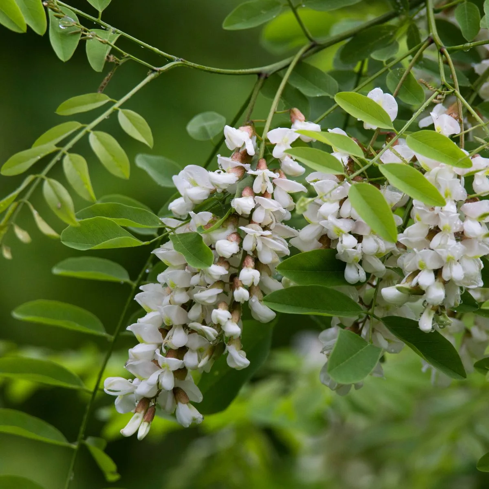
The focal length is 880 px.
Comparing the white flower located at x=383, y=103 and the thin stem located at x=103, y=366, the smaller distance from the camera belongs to the white flower.
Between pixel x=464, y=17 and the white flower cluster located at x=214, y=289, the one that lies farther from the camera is pixel x=464, y=17.
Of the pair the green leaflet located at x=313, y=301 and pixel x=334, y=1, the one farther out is pixel x=334, y=1.
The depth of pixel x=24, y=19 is 37.6 cm.
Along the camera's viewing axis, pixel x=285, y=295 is 35.7 cm out.
